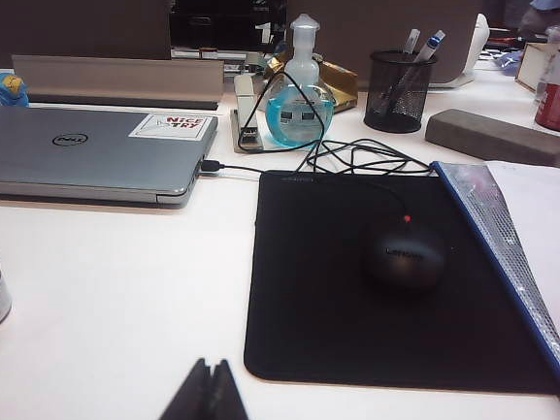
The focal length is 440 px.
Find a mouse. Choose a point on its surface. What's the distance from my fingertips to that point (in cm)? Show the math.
Where the fingertips would meet: at (213, 377), depth ≈ 9.6 cm
Mouse: at (403, 251), depth ≈ 33.0 cm
Ahead = object depth - fingertip depth = 33.0 - 9.6 = 23.4 cm
Right of the fingertips ≈ 11.9 cm
Down from the fingertips ≈ -0.3 cm
Distance = √(ahead² + right² + down²) = √(23.4² + 11.9² + (-0.3)²) = 26.3 cm
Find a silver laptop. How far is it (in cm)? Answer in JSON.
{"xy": [21, 151], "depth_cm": 49.7}
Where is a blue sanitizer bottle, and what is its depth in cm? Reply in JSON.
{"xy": [293, 124], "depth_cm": 55.9}
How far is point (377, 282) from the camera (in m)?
0.34
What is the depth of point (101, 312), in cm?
31.3
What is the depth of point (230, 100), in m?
0.75
